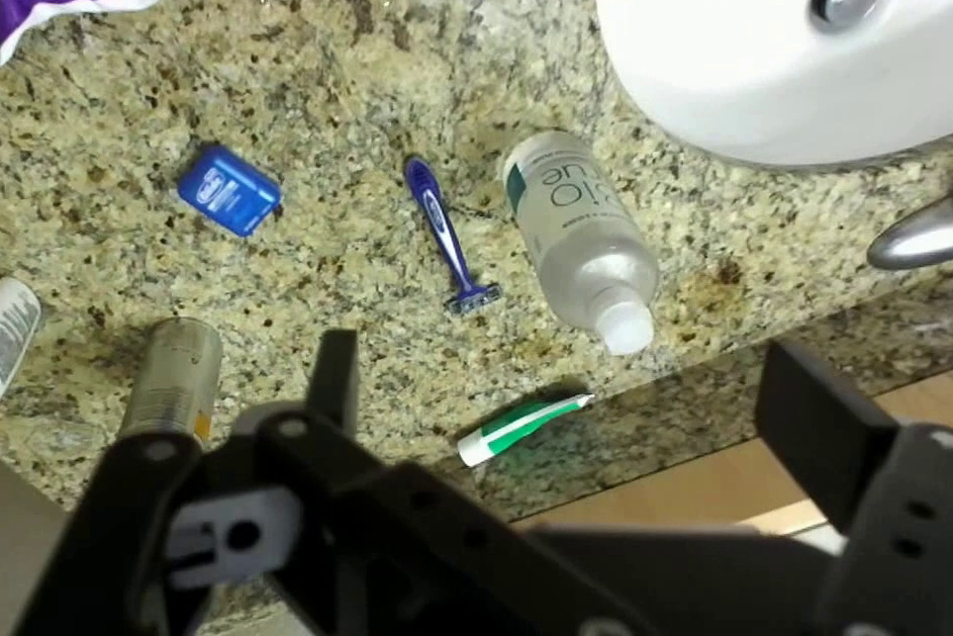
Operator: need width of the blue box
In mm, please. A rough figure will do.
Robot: Best guess: 51 mm.
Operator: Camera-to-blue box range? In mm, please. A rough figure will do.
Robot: It's about 432 mm away.
